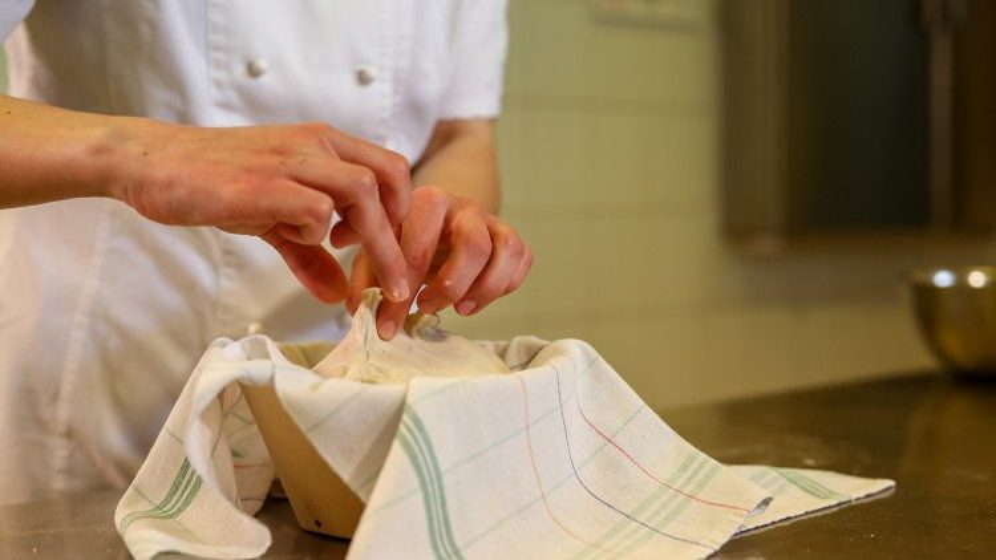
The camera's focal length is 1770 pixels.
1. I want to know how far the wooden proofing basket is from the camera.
898 mm
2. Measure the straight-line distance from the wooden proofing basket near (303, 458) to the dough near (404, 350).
90 mm
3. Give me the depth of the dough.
954 mm
